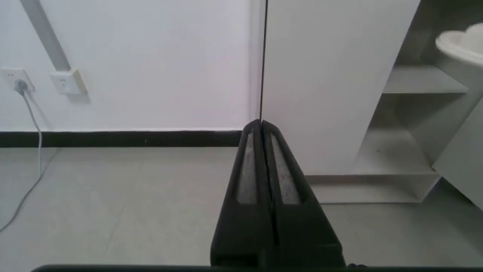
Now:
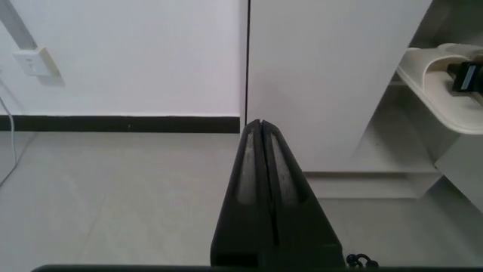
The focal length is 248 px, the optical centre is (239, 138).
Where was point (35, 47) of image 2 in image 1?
[69, 69]
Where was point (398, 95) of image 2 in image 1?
[396, 105]
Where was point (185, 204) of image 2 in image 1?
[200, 210]
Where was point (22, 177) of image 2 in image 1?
[47, 188]
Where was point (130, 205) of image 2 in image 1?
[148, 211]
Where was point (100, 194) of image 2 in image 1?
[120, 202]
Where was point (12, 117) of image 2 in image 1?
[41, 133]
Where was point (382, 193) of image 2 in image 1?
[385, 198]
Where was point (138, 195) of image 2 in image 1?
[156, 202]
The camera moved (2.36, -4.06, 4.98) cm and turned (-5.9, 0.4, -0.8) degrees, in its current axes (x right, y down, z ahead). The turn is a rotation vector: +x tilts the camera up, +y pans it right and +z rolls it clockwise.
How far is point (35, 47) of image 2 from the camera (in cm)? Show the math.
Same point in image 1: (69, 69)
Lens distortion: small
Without the rotation = (69, 69) rotated by (5.9, -0.4, 0.8) degrees = (62, 38)
Parallax in x = 62 - 35 = 27 px
Pixels from centre = 62 - 239 = -177 px
Depth = (focal length * move right - pixels from centre * move ahead) / parallax = (248 * 2.36 - (-177) * 4.98) / 27 = (585.28 - (-881.46)) / 27 = 1466.74 / 27 = 54.3 cm
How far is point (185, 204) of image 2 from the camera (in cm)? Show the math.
Same point in image 1: (200, 210)
Lens distortion: small
Without the rotation = (200, 210) rotated by (5.9, -0.4, 0.8) degrees = (198, 183)
Parallax in y = 183 - 204 = -21 px
Pixels from centre = 183 - 138 = 45 px
Depth = (focal length * move down - pixels from centre * move ahead) / parallax = (248 * (-4.06) - 45 * 4.98) / (-21) = (-1006.88 - 224.1) / (-21) = -1230.98 / (-21) = 58.6 cm
